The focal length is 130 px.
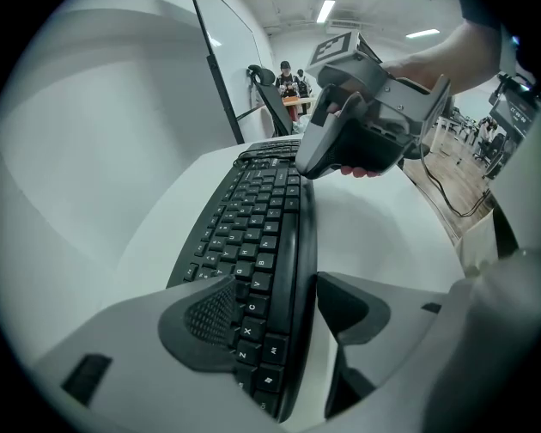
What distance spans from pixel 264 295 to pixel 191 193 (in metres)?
0.290

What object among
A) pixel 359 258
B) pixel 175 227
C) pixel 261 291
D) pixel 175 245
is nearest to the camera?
pixel 261 291

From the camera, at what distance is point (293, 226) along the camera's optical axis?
4.74 inches

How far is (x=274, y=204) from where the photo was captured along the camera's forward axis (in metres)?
0.134

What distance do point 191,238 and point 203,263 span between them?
3.5cm

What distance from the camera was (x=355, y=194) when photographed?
17.4 centimetres

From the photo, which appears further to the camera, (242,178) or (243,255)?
(242,178)

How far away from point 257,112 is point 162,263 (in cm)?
211.0

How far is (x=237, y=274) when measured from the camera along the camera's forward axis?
0.103m

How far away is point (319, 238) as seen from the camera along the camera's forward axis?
0.146 metres

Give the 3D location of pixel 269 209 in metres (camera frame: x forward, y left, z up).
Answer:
(0.132, 0.001, 0.007)

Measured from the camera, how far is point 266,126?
6.536ft

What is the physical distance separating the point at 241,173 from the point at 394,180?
257 mm

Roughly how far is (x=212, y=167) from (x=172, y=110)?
52.4cm

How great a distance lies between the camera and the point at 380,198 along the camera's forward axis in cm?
15.6

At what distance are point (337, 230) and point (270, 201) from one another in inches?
3.49

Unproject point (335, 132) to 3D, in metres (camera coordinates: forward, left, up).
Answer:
(0.109, -0.066, 0.085)

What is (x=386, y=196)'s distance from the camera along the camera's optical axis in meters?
0.155

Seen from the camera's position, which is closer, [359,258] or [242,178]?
[359,258]

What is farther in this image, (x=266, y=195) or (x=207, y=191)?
(x=207, y=191)

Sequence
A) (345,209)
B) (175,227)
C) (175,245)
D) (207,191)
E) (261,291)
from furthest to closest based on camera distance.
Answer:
(207,191)
(175,227)
(175,245)
(345,209)
(261,291)

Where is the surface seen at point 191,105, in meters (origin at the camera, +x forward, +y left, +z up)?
(0.555, 0.479, 0.657)

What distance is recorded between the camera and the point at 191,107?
566 mm
